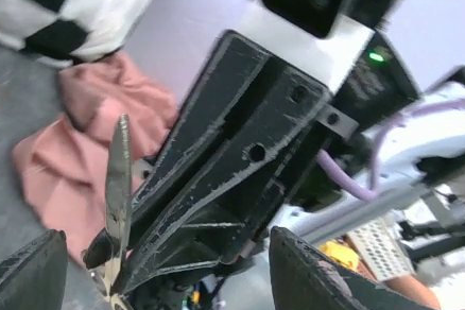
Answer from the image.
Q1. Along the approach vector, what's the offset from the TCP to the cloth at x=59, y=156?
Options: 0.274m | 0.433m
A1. 0.274m

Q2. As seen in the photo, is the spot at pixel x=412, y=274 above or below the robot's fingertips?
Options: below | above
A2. below

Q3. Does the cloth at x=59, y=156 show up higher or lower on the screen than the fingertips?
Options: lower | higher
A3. higher

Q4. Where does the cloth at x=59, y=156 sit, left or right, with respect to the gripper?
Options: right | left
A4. left

